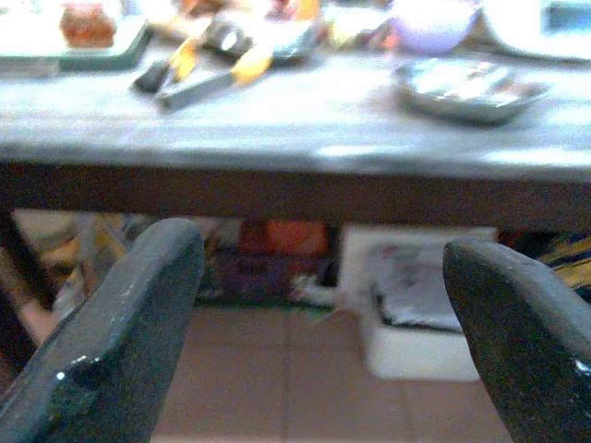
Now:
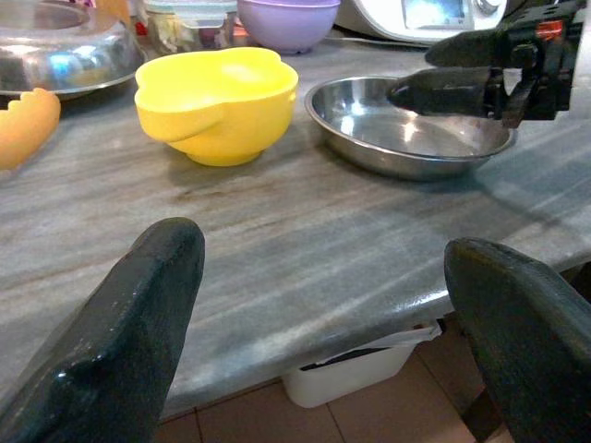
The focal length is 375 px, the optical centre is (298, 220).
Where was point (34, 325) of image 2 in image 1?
[246, 125]
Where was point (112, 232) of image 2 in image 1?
[281, 108]
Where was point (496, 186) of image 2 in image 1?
[526, 129]
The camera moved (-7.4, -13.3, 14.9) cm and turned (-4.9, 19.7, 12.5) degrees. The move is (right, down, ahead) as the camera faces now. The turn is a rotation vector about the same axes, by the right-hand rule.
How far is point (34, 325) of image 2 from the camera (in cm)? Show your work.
Same point in image 1: (246, 125)
Lens distortion: small
With the camera's turn undone = (246, 125) rotated by (4.9, -19.7, -12.5) degrees = (72, 106)
Shift in y = 106 − 325 = -219 px
Pixels from centre = 106 − 220 = -114 px
Depth = (focal length × move down − pixels from centre × move ahead) ÷ shift = (375 × (-13.3) − (-114) × 14.9) ÷ (-219) = (-4987.5 − (-1698.6)) ÷ (-219) = -3288.9 ÷ (-219) = 15.0 cm
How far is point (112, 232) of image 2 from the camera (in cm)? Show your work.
Same point in image 1: (281, 108)
Lens distortion: small
With the camera's turn undone = (281, 108) rotated by (4.9, -19.7, -12.5) degrees = (110, 82)
Shift in y = 82 − 232 = -150 px
Pixels from centre = 82 − 220 = -138 px
Depth = (focal length × move down − pixels from centre × move ahead) ÷ shift = (375 × (-13.3) − (-138) × 14.9) ÷ (-150) = (-4987.5 − (-2056.2)) ÷ (-150) = -2931.3 ÷ (-150) = 19.5 cm
